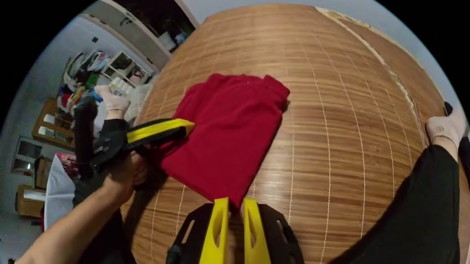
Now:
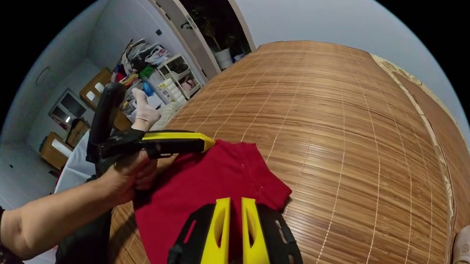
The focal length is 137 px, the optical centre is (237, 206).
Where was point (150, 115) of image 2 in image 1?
[120, 103]
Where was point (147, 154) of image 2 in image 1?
moved
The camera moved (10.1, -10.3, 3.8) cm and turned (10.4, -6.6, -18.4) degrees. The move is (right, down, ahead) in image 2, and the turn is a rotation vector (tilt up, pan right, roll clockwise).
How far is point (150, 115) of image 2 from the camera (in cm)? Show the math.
Same point in image 1: (120, 103)
Lens distortion: too large to triangulate
Estimated depth ≈ 53.2 cm
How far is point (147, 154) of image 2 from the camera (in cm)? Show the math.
Same point in image 1: it moved, so can't triangulate
Estimated depth ≈ 18.3 cm
